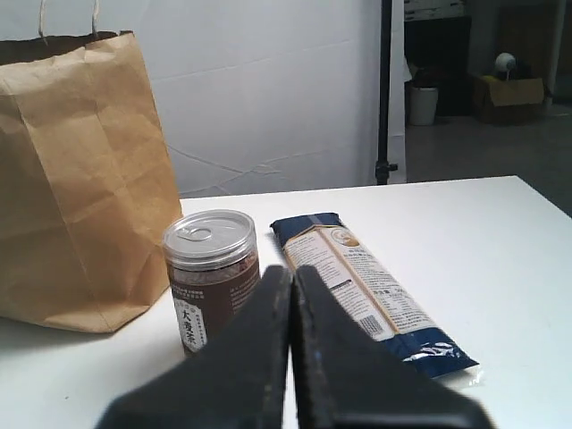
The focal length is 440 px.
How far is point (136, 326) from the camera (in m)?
0.454
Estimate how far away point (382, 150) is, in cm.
92.5
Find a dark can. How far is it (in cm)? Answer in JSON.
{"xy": [212, 275], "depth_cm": 34.2}
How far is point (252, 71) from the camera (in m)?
0.942
